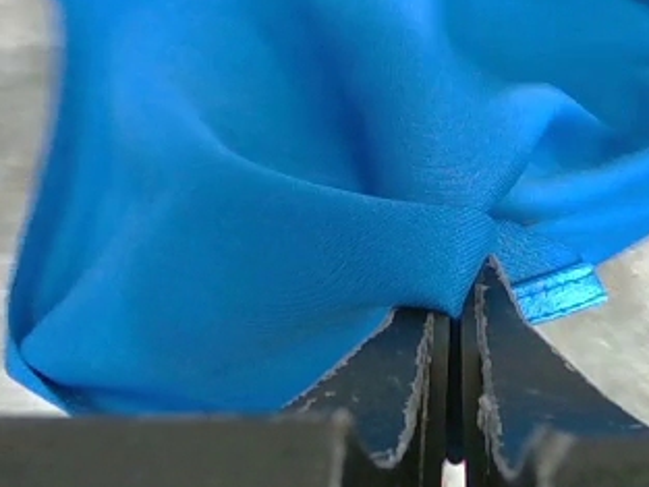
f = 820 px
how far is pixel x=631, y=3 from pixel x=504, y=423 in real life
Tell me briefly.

Pixel x=504, y=423 and pixel x=631, y=3 are 32.3 cm apart.

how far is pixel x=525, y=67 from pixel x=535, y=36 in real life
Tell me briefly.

Pixel x=535, y=36 and pixel x=525, y=67 are 1.7 cm apart.

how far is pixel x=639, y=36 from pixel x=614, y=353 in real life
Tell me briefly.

Pixel x=614, y=353 and pixel x=639, y=36 are 16.0 cm apart.

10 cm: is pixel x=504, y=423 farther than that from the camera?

No

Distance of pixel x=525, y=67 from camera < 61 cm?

Yes

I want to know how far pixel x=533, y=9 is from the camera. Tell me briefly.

The camera is separated from pixel x=533, y=9 by 35.5 cm.

